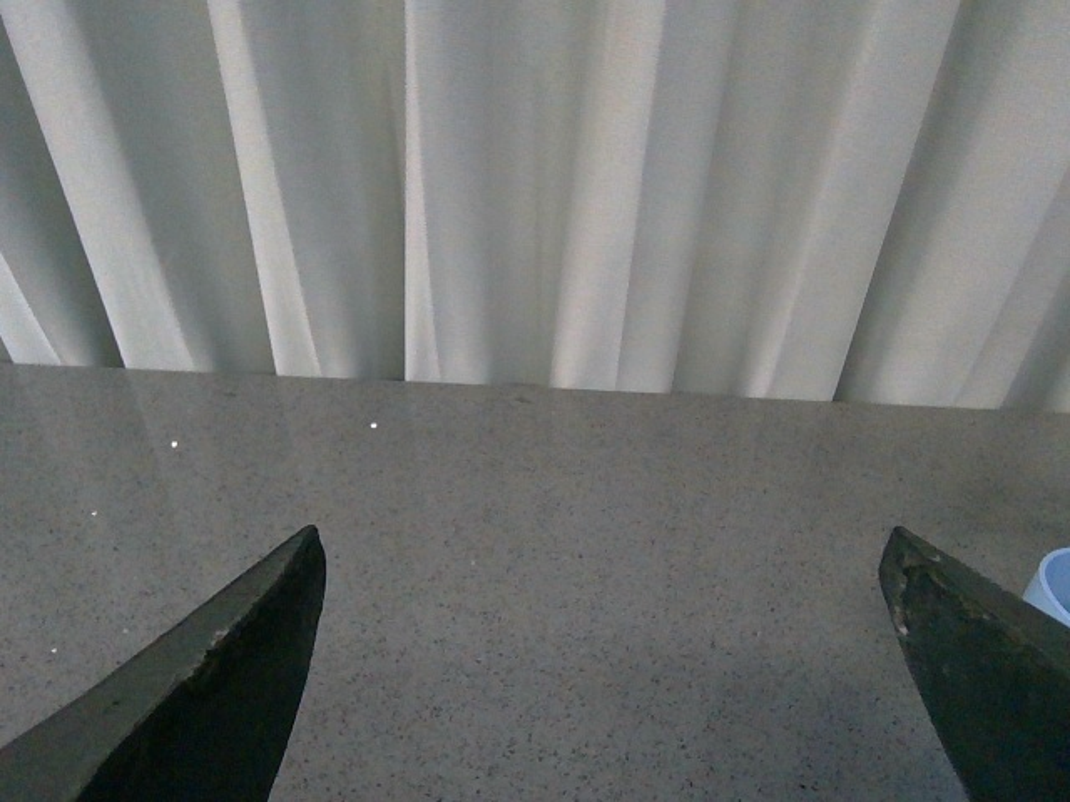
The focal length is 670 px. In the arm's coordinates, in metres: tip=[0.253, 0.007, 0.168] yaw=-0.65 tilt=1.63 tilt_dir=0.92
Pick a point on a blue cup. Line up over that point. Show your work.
Blue cup: at (1054, 585)
Going straight down, the gripper lands: below the picture
Offset right in the picture ≈ 0.272 m
Offset up in the picture ≈ 0.187 m
Picture right, in the arm's axes = (cos(yaw), sin(yaw)) = (cos(-0.65), sin(-0.65)) = (0.796, -0.605)
Picture up, in the arm's axes = (-sin(yaw), cos(yaw)) = (0.605, 0.796)
Move = offset right × picture right + offset up × picture up = 0.272 × (0.796, -0.605) + 0.187 × (0.605, 0.796) = (0.330, -0.016) m
New position = tip + move = (0.253, 0.007) + (0.330, -0.016) = (0.583, -0.009) m
Distance to move = √(0.330² + (-0.016)²) = 0.330 m
Lined up already (within 0.02 m)? 0.330 ≥ 0.02, so no
